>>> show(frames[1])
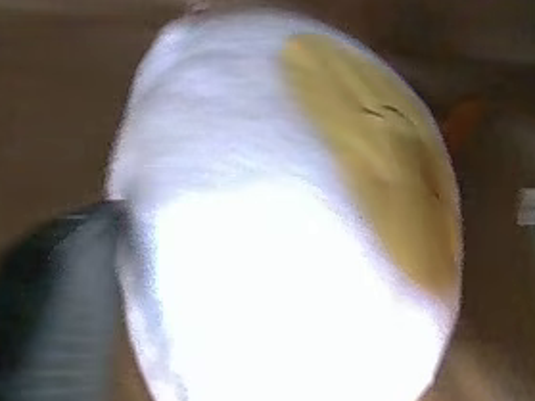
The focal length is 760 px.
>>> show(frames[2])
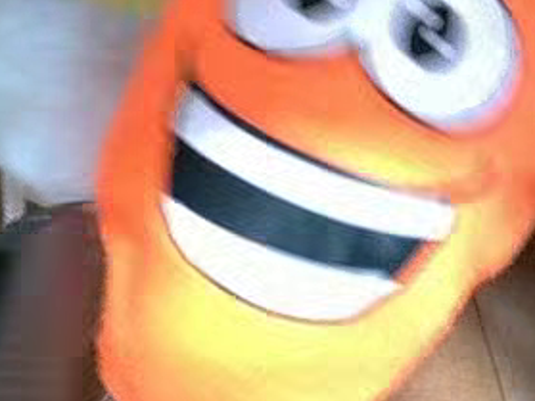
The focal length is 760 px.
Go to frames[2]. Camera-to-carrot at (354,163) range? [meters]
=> approximately 0.094 metres
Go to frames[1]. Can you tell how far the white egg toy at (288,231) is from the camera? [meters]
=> approximately 0.097 metres
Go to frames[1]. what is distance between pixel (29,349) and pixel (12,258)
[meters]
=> approximately 0.014 metres
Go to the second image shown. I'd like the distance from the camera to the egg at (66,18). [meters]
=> approximately 0.126 metres
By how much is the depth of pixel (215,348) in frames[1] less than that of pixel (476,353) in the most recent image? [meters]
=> 0.032 metres
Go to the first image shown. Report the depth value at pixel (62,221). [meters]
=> approximately 0.090 metres
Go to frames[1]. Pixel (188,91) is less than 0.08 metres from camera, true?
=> no
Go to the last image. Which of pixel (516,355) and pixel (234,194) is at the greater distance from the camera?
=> pixel (516,355)
